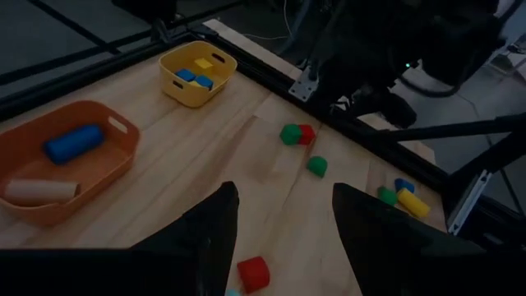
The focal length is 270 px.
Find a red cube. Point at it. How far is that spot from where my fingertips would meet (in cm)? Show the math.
Where the fingertips would meet: at (289, 197), depth ≈ 11.0 cm
Red cube: at (252, 268), depth ≈ 32.9 cm
Ahead = object depth − fingertip depth = 32.9 − 11.0 = 21.9 cm
Right of the fingertips ≈ -2.5 cm
Down from the fingertips ≈ 12.7 cm
Distance = √(ahead² + right² + down²) = √(21.9² + (-2.5)² + 12.7²) = 25.4 cm
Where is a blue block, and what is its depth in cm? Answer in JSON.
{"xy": [400, 183], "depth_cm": 57.6}
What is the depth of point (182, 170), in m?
0.409
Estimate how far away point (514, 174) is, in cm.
286.4
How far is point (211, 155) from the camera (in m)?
0.451
